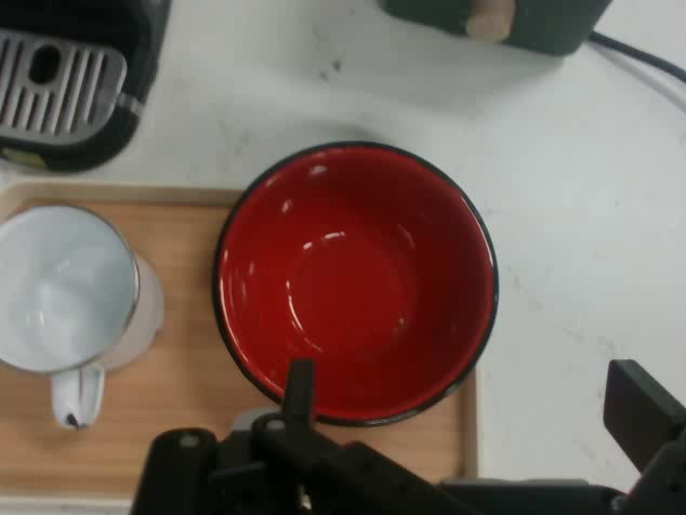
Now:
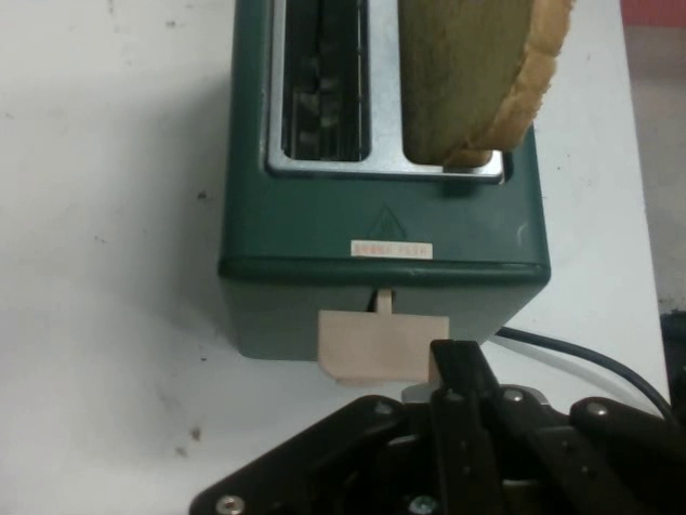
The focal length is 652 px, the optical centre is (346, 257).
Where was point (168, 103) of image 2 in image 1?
out of view
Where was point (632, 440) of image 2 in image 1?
out of view
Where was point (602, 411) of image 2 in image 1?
out of view
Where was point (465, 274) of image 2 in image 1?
out of view
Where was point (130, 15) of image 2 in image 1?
out of view
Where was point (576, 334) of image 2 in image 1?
[665, 53]
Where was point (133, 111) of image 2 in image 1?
out of view
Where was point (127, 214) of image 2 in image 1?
out of view
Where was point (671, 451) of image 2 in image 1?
out of view
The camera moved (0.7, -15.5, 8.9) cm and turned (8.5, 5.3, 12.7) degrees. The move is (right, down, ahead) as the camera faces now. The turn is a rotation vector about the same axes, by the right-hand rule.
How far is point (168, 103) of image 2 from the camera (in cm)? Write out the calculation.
Same point in image 1: out of view, so can't triangulate
Estimated depth ≈ 42.0 cm
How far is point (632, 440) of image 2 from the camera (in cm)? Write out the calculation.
Same point in image 1: out of view, so can't triangulate
Estimated depth ≈ 12.8 cm
